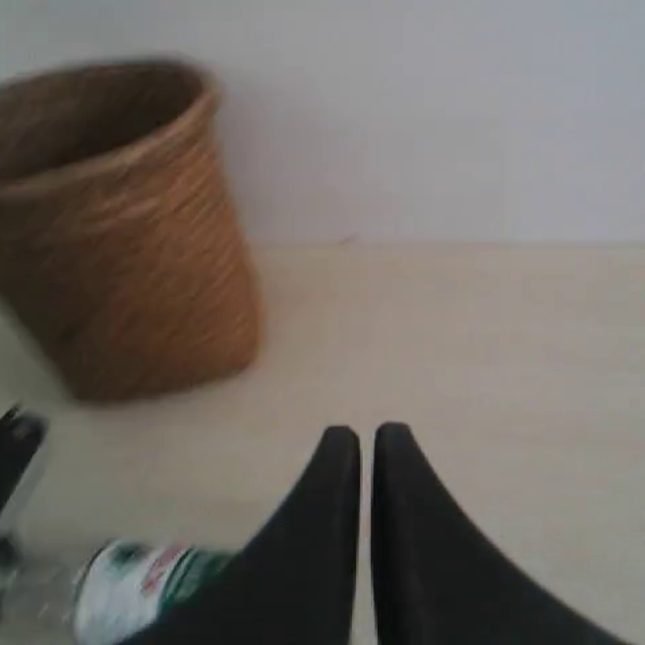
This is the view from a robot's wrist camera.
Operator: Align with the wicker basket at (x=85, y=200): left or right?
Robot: Left
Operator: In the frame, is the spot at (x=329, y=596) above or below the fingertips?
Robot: Below
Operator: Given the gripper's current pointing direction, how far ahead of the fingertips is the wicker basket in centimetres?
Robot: 30.5 cm
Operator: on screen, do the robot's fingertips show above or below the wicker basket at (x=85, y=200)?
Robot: Below
